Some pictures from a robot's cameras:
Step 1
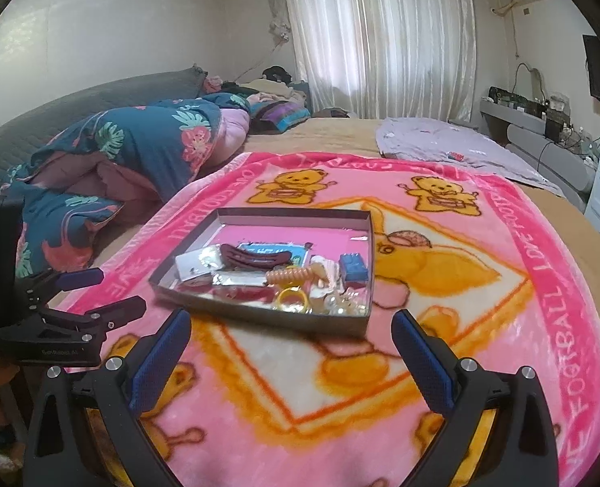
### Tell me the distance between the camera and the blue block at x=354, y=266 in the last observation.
31.2 cm

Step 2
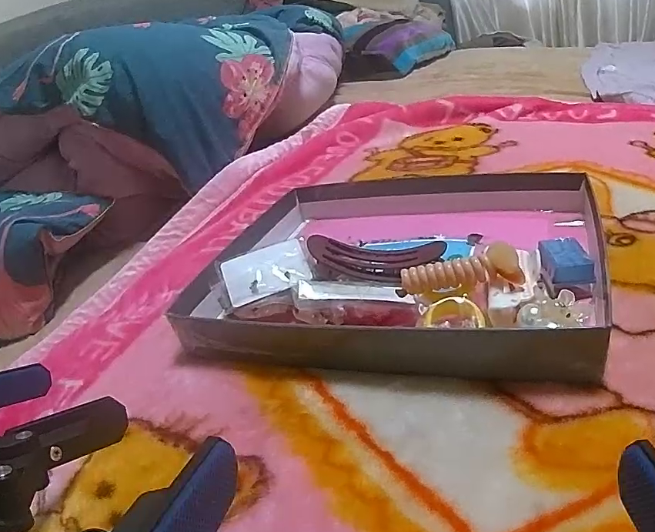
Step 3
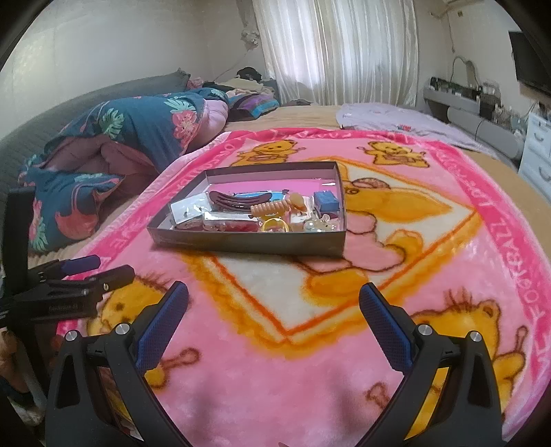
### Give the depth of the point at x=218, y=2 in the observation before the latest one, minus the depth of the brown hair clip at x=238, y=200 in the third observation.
147.4 cm

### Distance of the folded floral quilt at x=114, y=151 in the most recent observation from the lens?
51.6 cm

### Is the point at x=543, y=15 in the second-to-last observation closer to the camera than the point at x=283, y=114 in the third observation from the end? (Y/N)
N

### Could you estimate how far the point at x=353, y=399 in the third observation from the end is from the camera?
19.7 cm

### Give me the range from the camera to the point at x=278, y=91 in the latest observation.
229.8 cm

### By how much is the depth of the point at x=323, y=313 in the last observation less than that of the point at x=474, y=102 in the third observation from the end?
173.4 cm

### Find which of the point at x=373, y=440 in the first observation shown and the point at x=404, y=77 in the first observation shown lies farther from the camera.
The point at x=404, y=77 in the first observation shown

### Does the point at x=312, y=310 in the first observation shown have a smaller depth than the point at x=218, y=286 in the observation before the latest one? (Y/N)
Y

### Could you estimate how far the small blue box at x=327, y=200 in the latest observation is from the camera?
30.0 cm

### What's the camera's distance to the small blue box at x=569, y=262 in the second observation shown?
27.7 cm

